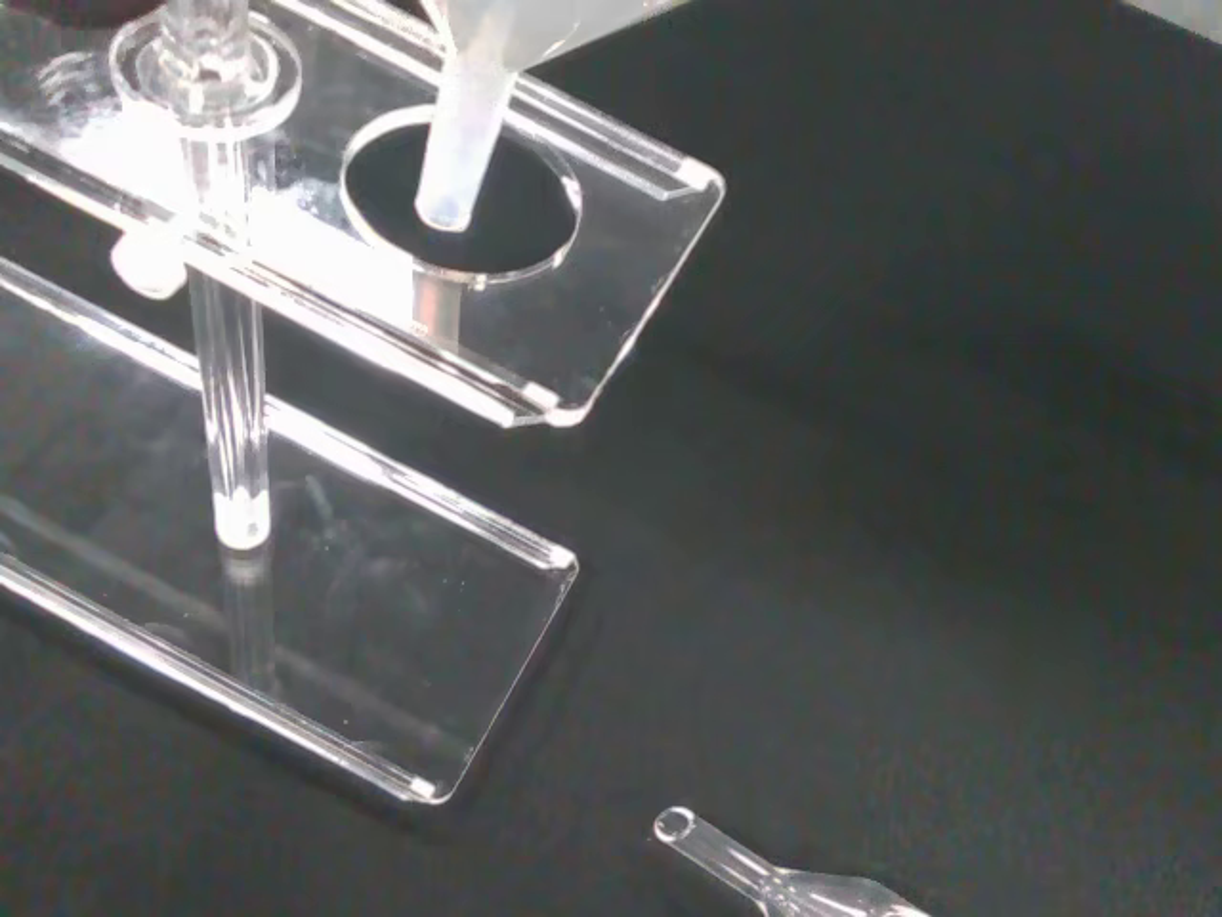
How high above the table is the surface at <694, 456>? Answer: It's 0.0 cm up.
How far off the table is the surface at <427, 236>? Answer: It's 18.3 cm up.
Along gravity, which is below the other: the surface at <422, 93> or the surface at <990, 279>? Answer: It's the surface at <990, 279>.
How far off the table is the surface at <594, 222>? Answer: Its height is 18.3 cm.
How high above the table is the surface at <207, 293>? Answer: It's 12.3 cm up.
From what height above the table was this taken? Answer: The camera is at 34.2 cm.
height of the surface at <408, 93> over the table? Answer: Its height is 18.1 cm.
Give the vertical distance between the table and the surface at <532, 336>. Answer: Its height is 18.3 cm.
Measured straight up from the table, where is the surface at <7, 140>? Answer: Its height is 18.0 cm.
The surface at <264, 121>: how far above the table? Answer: Its height is 18.1 cm.
